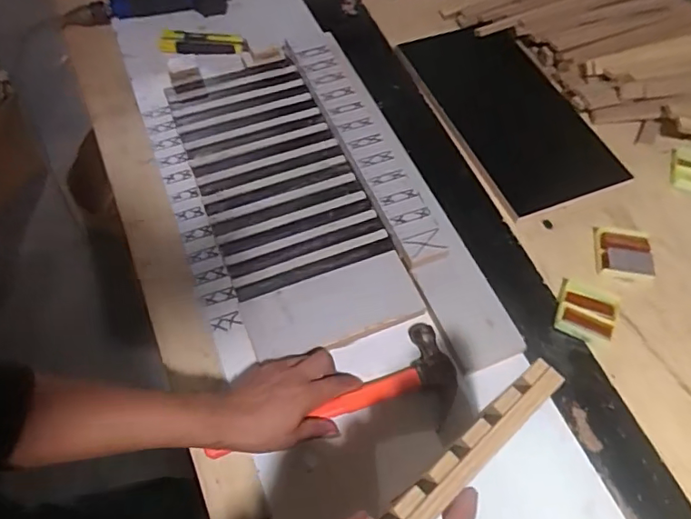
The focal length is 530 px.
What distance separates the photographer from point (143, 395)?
1.391 ft

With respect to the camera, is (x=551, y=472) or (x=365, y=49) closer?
(x=551, y=472)

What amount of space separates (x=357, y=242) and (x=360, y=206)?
5.1 cm

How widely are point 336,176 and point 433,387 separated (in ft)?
0.944

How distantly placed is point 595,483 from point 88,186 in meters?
1.293

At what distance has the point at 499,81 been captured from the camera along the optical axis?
0.839m

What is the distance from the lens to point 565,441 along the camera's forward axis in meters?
0.501

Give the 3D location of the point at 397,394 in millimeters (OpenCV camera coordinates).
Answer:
(51, 135, 519)

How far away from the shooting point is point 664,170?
718mm

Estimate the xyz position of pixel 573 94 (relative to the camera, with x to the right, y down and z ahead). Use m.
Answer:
(0.328, -0.237, 0.770)

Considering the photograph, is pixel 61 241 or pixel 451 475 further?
pixel 61 241

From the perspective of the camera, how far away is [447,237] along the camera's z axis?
59.3 cm

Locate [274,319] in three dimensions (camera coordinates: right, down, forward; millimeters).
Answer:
(-75, 64, 558)

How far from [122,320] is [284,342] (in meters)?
1.020

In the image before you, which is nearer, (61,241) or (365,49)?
(365,49)

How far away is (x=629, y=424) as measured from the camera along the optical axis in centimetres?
53.8

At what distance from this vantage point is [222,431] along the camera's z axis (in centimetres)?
43.7

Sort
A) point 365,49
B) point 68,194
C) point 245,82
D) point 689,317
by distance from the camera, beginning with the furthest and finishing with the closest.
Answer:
point 68,194, point 365,49, point 245,82, point 689,317

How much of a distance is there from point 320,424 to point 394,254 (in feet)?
0.683

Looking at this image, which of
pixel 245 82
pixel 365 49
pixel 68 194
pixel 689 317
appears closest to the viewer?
pixel 689 317

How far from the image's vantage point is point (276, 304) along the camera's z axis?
1.856ft

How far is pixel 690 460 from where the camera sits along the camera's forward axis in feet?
1.702

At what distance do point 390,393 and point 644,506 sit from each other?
0.871 feet
